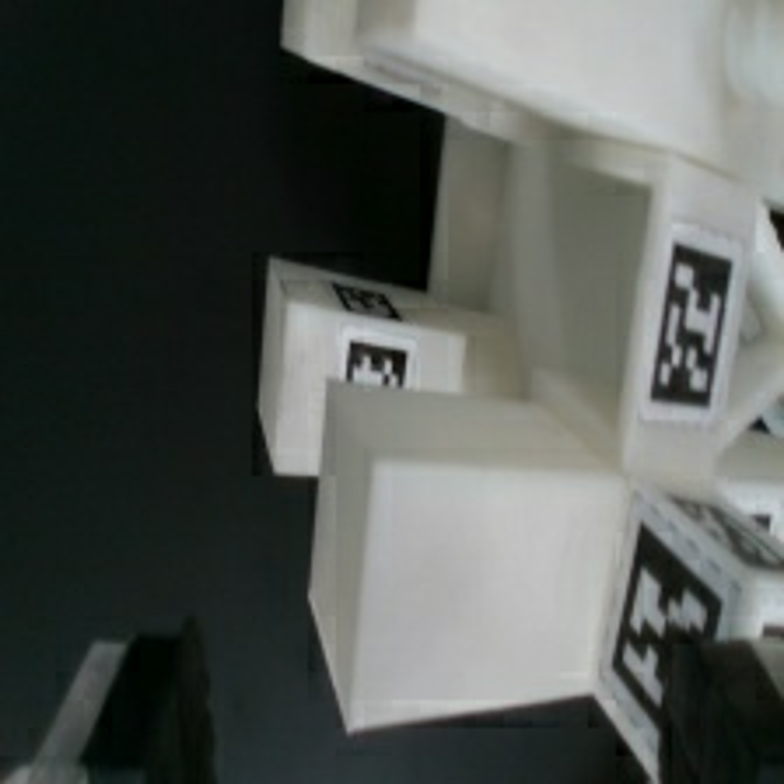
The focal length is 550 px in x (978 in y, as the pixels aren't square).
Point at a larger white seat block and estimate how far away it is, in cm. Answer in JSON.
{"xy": [467, 551], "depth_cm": 11.0}
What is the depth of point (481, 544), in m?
0.111
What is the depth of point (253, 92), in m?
0.207
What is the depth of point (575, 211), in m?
0.177
